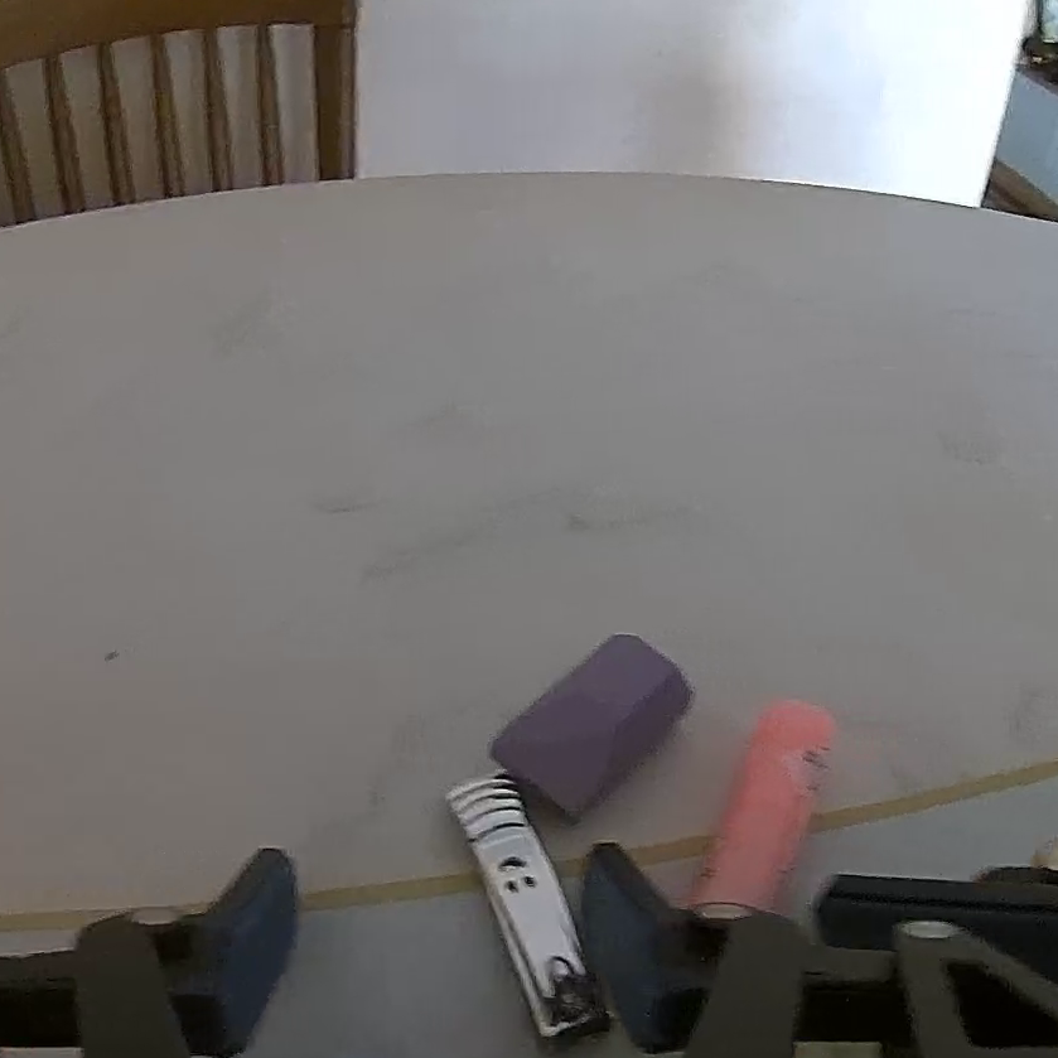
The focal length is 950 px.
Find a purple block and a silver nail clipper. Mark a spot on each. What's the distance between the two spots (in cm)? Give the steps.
Purple block: pixel (594, 721), depth ≈ 17.6 cm
Silver nail clipper: pixel (529, 931), depth ≈ 15.9 cm
Difference in the image plane ≈ 3.8 cm
Depth difference = 17.6 - 15.9 = 1.7 cm
Straight-line distance = √(difference in the image plane² + depth difference²) = √(3.8² + 1.7²) = 4.2 cm
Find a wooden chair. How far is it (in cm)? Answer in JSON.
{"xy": [139, 6], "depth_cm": 71.2}
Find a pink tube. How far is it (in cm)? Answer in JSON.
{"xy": [763, 805], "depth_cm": 16.3}
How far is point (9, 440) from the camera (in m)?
0.26
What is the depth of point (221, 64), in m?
0.78
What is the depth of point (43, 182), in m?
0.83
